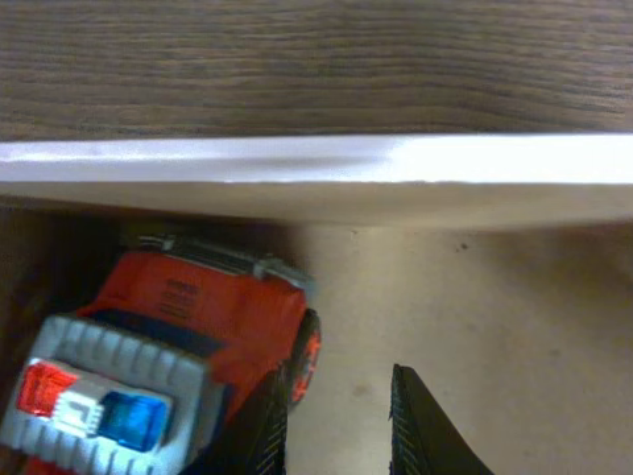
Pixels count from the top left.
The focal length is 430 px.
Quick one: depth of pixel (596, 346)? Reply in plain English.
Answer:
Roughly 0.130 m.
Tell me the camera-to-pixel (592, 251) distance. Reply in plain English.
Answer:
I'd estimate 0.131 m.
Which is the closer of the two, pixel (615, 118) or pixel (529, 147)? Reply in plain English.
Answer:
Pixel (529, 147) is nearer.
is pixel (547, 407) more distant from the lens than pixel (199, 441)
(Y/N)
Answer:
Y
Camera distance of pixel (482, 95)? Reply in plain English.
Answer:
About 0.141 m.
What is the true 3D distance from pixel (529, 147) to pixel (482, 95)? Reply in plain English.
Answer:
Roughly 0.106 m.
